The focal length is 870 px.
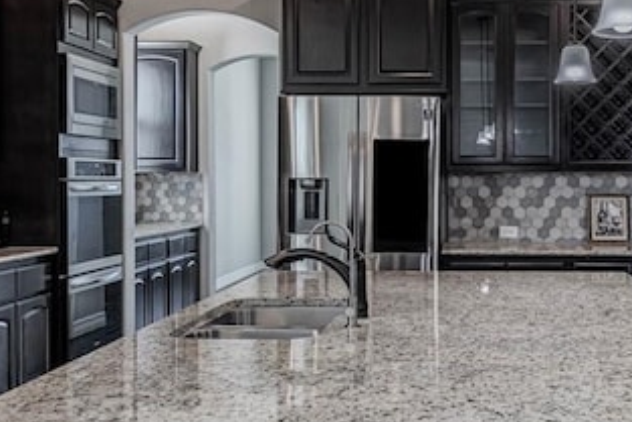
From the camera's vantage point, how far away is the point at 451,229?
522 centimetres

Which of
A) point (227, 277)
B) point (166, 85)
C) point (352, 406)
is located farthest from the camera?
point (227, 277)

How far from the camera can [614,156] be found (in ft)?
15.3

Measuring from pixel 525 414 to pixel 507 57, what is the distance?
12.3 ft

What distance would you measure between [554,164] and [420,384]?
348 centimetres

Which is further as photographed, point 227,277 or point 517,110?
point 227,277

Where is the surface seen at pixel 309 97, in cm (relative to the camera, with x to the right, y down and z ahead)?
(-3, -61, 469)

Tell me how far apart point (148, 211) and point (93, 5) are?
2.48m

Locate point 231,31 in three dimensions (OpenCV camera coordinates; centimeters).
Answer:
(-68, -146, 713)

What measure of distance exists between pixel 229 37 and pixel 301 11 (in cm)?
251

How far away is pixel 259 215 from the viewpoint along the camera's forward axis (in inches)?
379

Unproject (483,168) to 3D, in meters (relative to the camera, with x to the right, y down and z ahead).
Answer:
(0.95, -0.24, 4.81)

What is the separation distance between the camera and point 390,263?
462cm

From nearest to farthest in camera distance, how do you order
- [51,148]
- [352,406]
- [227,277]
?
[352,406], [51,148], [227,277]

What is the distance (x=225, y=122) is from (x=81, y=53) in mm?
3449

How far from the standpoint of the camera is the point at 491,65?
480cm

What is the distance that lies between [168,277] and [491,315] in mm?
4235

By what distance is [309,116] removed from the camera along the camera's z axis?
15.4ft

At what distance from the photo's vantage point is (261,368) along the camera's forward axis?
1672mm

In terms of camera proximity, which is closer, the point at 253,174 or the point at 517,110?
the point at 517,110

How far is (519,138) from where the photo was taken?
15.7 feet

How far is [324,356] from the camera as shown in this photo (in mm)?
1766

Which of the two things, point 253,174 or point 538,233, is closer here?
point 538,233
